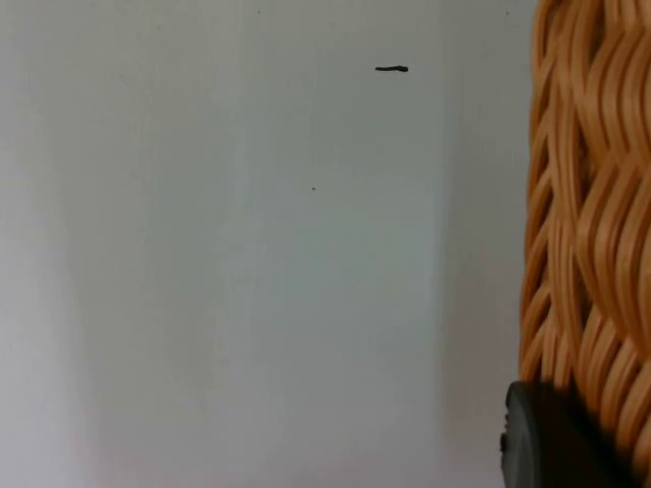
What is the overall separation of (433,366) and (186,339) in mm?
120

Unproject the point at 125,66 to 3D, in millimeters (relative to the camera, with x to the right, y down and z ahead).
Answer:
(-69, -64, 214)

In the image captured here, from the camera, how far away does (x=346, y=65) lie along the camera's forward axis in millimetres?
243

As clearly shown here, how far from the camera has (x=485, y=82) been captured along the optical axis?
26.8 cm

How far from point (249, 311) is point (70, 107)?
10.1cm

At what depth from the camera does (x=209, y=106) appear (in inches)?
8.97

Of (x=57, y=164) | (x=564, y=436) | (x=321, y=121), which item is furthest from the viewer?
(x=321, y=121)

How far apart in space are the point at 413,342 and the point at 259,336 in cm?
7.5

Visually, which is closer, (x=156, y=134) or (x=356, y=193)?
(x=156, y=134)

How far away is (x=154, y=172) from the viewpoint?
22.7 cm

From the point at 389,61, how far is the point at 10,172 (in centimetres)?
14.4

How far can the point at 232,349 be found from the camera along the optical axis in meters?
0.258

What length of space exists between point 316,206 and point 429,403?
0.385 ft

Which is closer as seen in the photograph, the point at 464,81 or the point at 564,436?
the point at 564,436

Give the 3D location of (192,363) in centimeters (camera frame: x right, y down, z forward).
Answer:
(-5.5, 4.4, 25.4)

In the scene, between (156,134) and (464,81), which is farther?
(464,81)

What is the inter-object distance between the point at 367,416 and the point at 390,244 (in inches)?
3.28

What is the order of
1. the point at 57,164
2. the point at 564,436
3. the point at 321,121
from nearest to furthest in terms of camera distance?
the point at 564,436, the point at 57,164, the point at 321,121

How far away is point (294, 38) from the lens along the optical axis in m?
0.233

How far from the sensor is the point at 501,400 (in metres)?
0.321

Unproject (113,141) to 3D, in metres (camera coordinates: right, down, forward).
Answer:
(-0.075, -0.040, 0.219)

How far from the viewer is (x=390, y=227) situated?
27.0 cm

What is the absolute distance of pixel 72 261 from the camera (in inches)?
8.87
